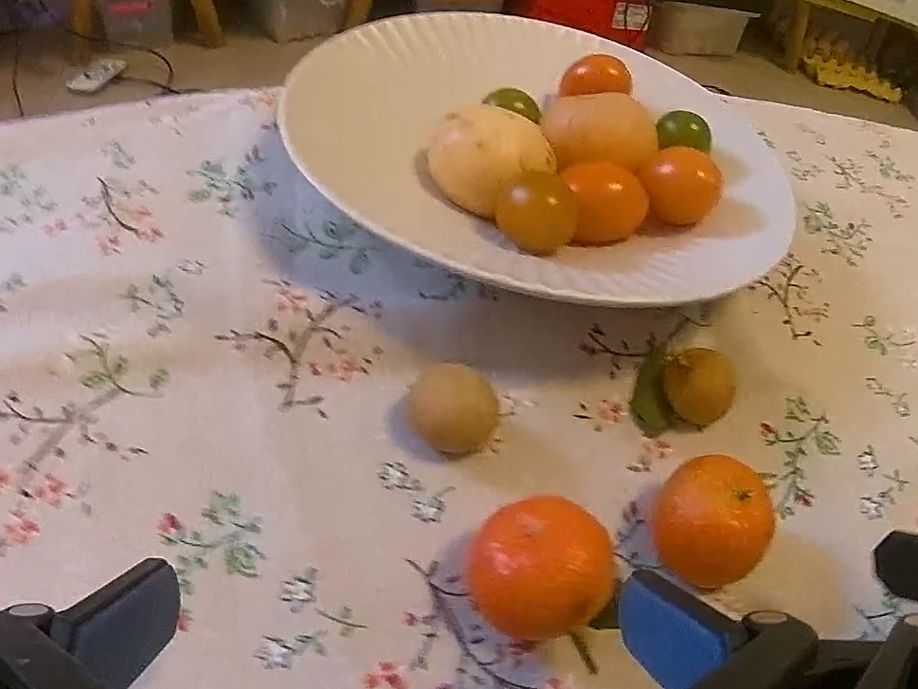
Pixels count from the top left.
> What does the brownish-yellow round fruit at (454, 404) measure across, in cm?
2.8 centimeters
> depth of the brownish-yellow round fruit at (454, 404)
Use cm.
20.5 centimeters
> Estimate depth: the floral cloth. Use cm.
22.5 centimeters
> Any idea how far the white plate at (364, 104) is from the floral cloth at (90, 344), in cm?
15.1 centimeters
